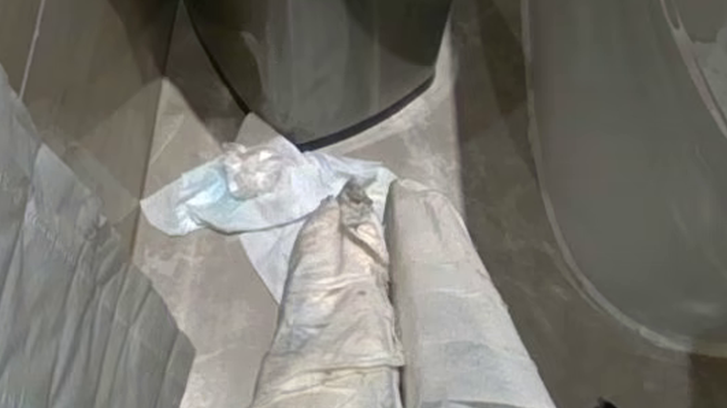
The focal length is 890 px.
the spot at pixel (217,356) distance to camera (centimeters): 75.5
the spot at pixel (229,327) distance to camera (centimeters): 76.5
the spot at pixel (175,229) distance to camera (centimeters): 79.7
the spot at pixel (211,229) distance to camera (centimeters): 79.8
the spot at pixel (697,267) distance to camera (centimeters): 66.2
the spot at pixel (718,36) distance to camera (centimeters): 39.7
